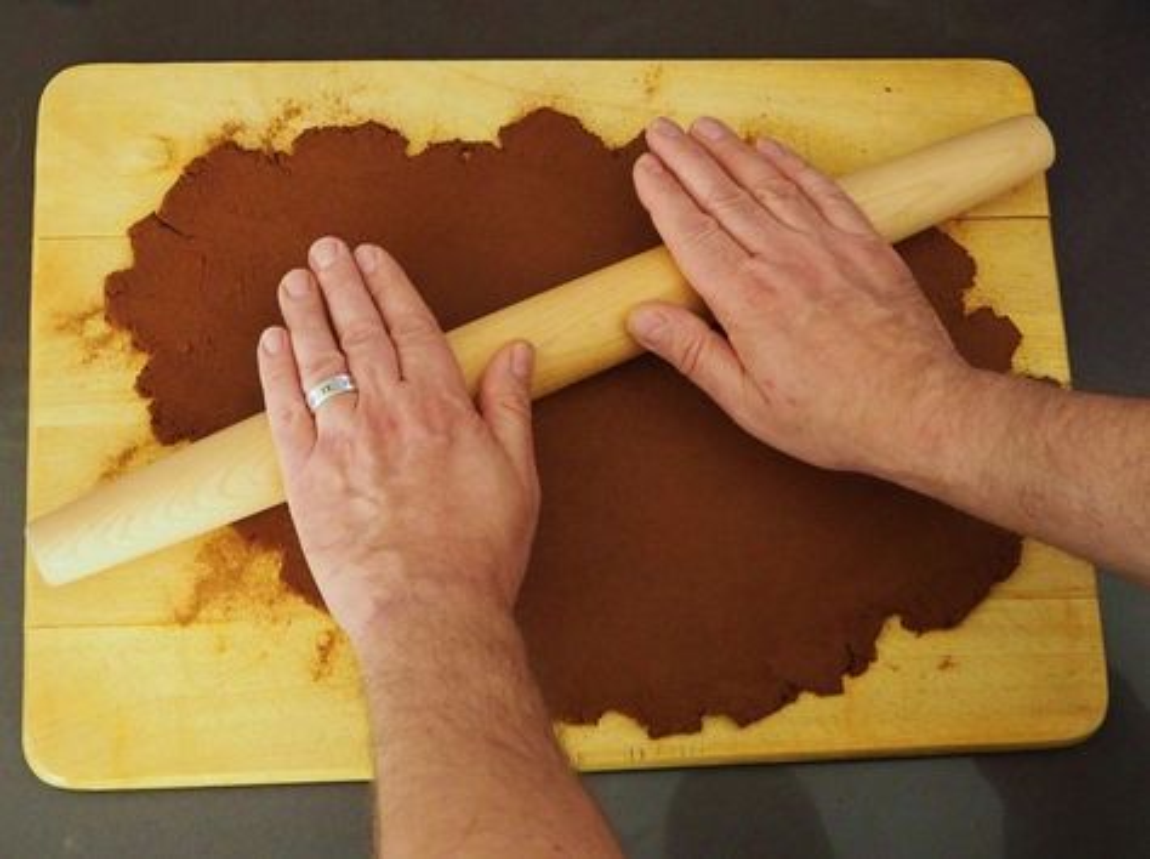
how long the wooden rolling pin at pixel (544, 321) is?

0.511 m

What is the true length of the reddish brown dough at pixel (617, 447), not its size in pixels?

0.419 m

Would the reddish brown dough at pixel (617, 447) make it through a 0.2 m-wide passage? Reply YES or NO.

NO

Estimate depth: the reddish brown dough at pixel (617, 447).

0.845 m

